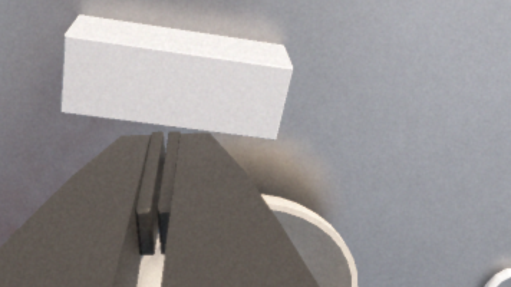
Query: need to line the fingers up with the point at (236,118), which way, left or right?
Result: Right.
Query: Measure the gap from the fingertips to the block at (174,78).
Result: 4.2 inches.
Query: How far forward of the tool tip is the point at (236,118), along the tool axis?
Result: 4.1 inches.
